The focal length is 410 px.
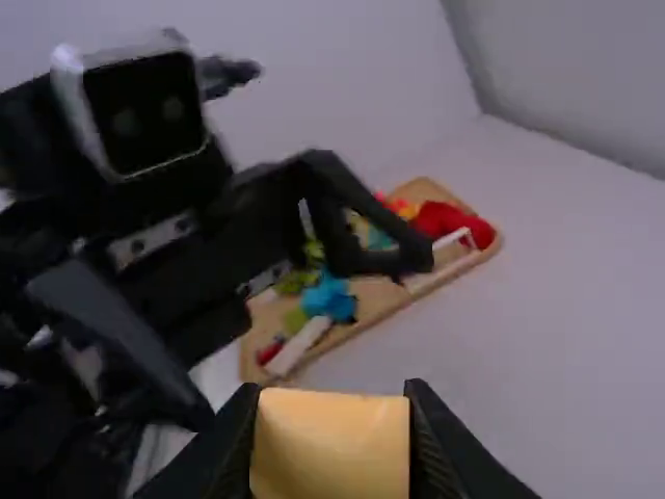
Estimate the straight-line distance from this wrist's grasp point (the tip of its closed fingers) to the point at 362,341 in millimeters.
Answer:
399

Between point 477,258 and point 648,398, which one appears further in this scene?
point 477,258

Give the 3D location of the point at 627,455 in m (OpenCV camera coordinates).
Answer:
(0.198, 0.136, 0.273)

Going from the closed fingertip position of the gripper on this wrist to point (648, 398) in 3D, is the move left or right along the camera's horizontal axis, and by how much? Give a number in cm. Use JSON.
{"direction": "right", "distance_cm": 22.7}

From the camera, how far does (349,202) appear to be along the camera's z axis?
0.169 metres

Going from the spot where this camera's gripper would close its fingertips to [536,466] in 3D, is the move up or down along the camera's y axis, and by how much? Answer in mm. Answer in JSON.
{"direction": "down", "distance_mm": 120}

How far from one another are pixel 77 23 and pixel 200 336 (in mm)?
695

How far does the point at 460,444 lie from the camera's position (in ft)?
0.207

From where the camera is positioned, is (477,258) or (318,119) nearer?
(477,258)

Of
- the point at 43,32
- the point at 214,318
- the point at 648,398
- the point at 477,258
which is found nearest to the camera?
the point at 214,318

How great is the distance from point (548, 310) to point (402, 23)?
565mm

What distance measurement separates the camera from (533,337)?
1.235 feet

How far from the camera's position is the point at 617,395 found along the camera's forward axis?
304mm

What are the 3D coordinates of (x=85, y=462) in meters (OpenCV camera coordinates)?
(-0.262, 0.219, 0.425)

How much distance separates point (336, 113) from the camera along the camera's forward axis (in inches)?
30.09

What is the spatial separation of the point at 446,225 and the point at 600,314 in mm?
212

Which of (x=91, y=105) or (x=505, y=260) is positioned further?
(x=505, y=260)

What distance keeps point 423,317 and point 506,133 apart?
15.95 inches

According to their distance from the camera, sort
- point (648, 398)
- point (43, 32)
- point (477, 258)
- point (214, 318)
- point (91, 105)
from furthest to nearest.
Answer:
1. point (43, 32)
2. point (477, 258)
3. point (648, 398)
4. point (214, 318)
5. point (91, 105)

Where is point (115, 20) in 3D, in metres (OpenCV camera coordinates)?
(-0.346, -0.372, 0.640)

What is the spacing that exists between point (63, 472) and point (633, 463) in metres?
0.490

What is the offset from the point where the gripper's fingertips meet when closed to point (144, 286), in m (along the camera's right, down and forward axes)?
(-0.080, -0.021, 0.076)

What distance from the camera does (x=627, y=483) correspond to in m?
0.263

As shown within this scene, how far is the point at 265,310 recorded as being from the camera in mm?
638

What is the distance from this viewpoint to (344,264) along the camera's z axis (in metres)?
0.200

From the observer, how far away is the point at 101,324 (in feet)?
0.377

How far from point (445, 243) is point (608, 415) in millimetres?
234
